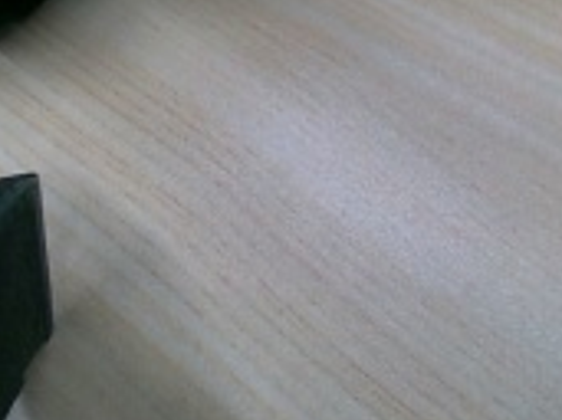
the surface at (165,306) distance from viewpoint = 0.10 m.
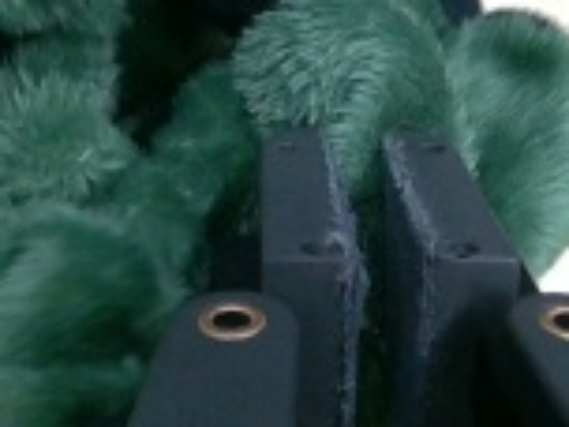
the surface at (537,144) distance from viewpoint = 0.12 m.
